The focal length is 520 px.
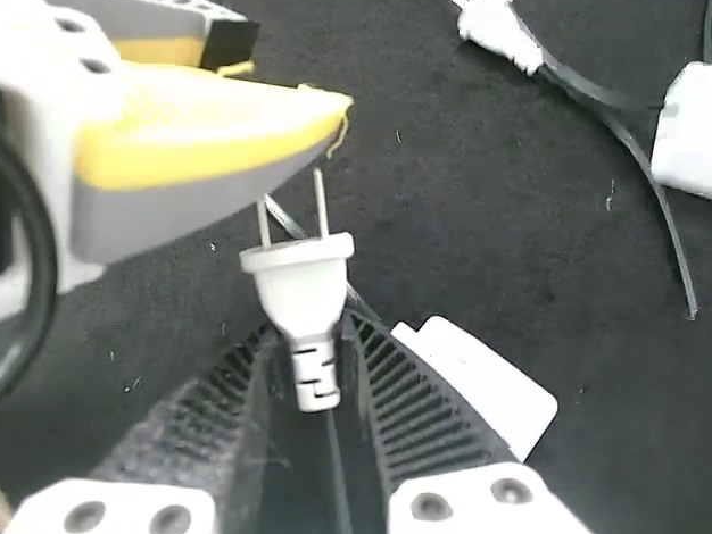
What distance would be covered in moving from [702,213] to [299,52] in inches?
7.45

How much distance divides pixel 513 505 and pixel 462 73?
0.208 m

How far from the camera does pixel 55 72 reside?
6.2 centimetres

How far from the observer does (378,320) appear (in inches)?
7.83

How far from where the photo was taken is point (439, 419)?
9.3cm

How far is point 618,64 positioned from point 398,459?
231mm

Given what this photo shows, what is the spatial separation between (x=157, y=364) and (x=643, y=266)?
19.1 centimetres

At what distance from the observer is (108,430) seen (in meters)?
0.186

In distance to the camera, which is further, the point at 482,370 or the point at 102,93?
the point at 482,370

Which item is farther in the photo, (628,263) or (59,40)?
(628,263)

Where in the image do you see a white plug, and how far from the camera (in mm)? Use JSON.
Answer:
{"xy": [301, 284], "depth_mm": 118}

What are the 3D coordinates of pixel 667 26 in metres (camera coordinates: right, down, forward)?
(0.151, -0.117, 0.250)

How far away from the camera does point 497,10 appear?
0.780ft

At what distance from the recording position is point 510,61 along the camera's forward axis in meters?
0.242

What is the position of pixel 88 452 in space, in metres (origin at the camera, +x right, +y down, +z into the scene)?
(-0.095, 0.066, 0.183)

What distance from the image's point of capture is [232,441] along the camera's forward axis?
88mm

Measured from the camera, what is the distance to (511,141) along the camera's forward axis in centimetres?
22.7

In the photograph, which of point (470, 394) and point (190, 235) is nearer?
point (470, 394)
